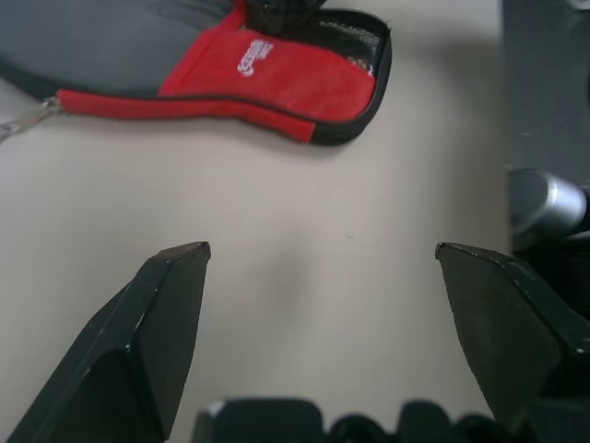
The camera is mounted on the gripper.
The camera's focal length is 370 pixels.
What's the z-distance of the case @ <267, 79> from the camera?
Approximately 20.4 centimetres.
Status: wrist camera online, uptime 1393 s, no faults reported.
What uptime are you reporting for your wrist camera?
1393 s
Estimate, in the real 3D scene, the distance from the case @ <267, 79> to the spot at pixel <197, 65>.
Approximately 4.1 centimetres.
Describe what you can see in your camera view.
My two dark gripper fingers are open over a pale surface, with a red, grey and black zippered case at the top left and some blurry dark and silver items along the right edge.
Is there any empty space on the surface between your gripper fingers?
Yes, the surface between my fingers is clear.
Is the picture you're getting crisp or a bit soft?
It's a bit soft, with blur in several areas.
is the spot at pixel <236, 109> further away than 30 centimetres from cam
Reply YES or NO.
NO.
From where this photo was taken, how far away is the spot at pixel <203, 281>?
Approximately 10.0 centimetres.
